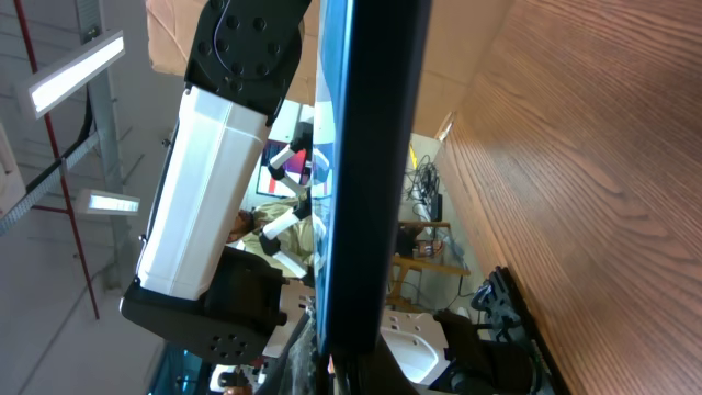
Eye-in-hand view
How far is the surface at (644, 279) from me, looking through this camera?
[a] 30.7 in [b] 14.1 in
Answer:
[b] 14.1 in
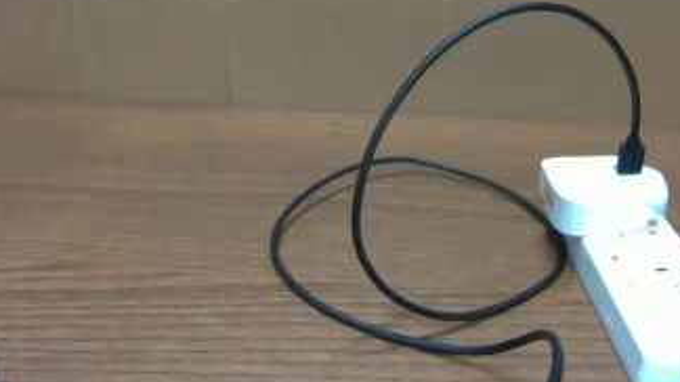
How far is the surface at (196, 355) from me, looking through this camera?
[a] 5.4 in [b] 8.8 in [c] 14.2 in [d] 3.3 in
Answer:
[c] 14.2 in
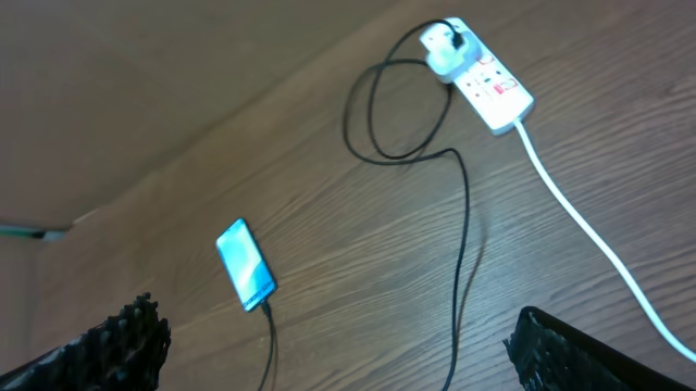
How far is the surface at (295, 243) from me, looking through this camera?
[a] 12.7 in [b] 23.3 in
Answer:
[b] 23.3 in
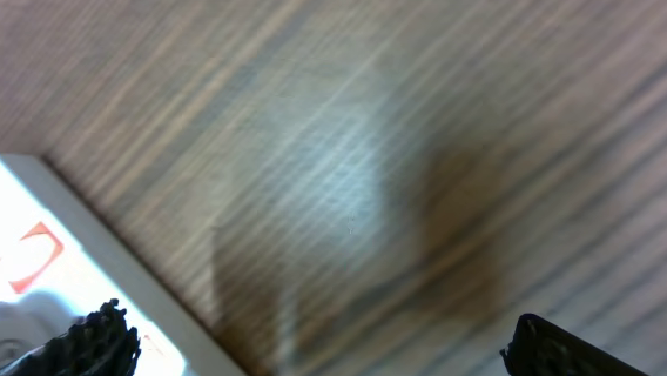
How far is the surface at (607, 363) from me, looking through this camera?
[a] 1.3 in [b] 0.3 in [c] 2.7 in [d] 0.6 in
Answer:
[c] 2.7 in
